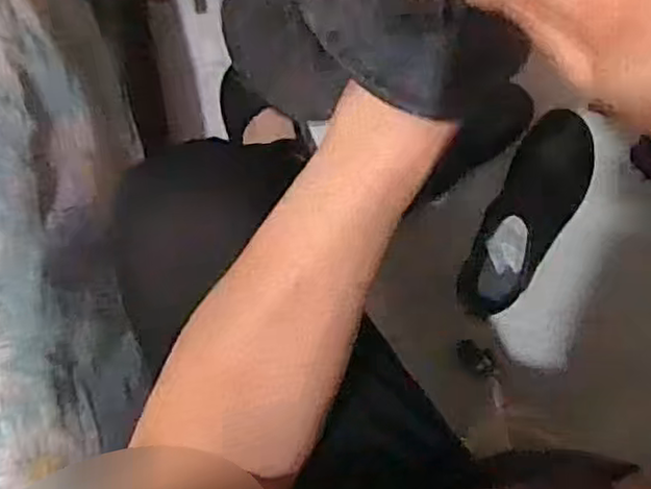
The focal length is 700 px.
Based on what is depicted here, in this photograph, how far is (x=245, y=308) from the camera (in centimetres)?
35.8

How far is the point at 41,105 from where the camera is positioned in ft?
1.98

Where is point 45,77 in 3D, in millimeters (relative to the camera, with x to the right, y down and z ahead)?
(-232, -139, 610)

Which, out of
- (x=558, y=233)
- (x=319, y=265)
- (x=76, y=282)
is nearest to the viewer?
(x=319, y=265)

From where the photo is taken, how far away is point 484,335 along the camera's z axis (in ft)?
2.77

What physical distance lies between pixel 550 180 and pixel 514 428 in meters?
0.29

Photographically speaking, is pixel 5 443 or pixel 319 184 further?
pixel 5 443

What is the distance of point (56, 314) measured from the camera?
0.59 m

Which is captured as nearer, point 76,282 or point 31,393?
point 31,393

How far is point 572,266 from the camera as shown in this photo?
841mm

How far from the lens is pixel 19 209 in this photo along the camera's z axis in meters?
0.57

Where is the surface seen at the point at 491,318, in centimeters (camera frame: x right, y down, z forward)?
(20.3, 9.1, 84.7)

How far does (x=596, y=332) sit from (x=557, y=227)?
14.0 cm

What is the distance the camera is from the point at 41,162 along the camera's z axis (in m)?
0.59

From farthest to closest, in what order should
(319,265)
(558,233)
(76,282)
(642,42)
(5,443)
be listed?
(558,233) → (76,282) → (5,443) → (319,265) → (642,42)

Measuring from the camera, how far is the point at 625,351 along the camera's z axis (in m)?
0.84

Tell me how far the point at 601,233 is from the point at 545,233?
0.238 ft

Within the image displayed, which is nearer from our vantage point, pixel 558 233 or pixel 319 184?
pixel 319 184

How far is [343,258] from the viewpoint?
34.6 cm

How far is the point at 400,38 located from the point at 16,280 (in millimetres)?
392

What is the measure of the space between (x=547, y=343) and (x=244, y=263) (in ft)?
1.92

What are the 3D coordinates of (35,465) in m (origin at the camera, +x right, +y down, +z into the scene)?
(-0.219, 0.169, 0.560)

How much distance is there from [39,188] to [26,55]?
0.355 ft
